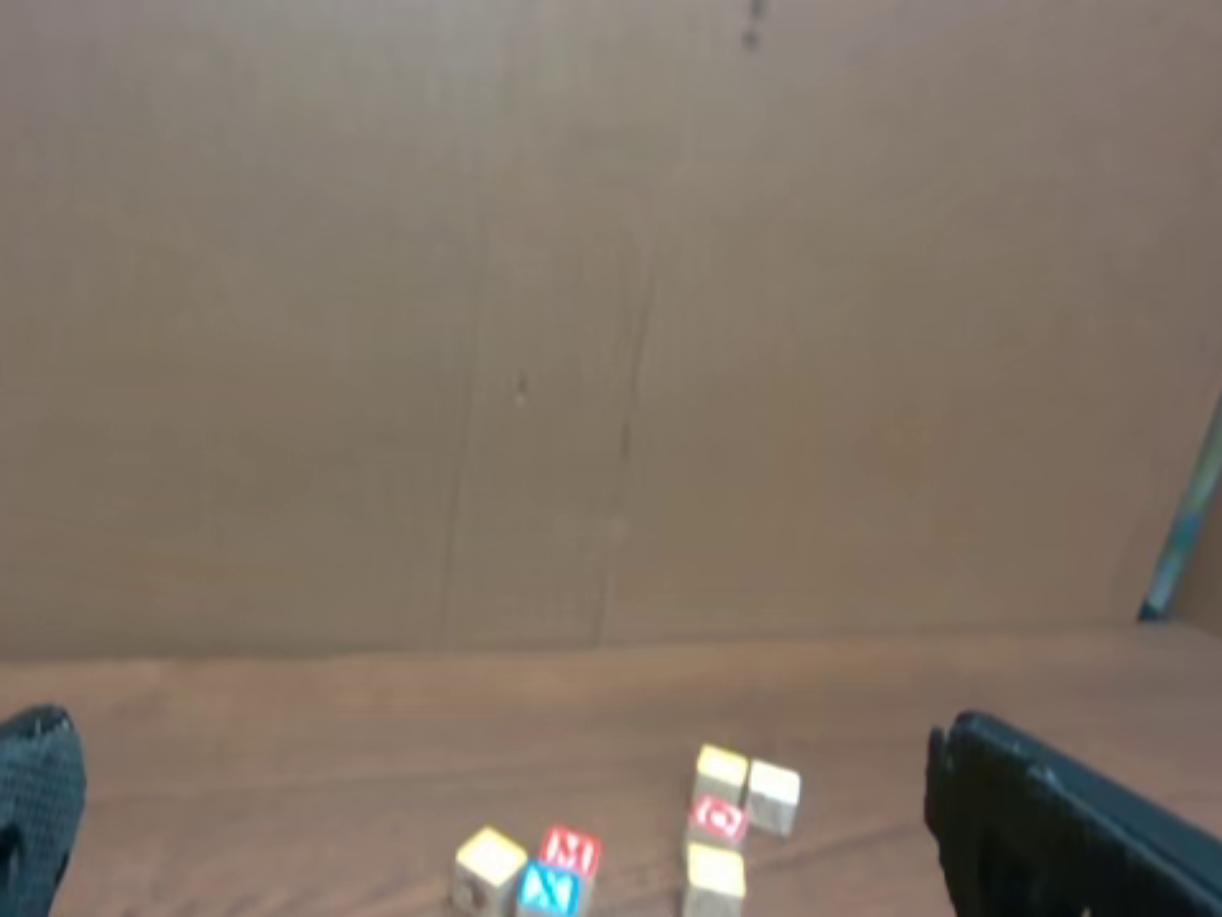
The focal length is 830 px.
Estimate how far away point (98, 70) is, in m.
0.548
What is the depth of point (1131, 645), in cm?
87.6
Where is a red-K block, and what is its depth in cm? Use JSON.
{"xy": [574, 852], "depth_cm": 46.4}
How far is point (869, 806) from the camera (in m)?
0.577
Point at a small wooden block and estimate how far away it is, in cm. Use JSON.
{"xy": [777, 785], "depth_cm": 54.1}
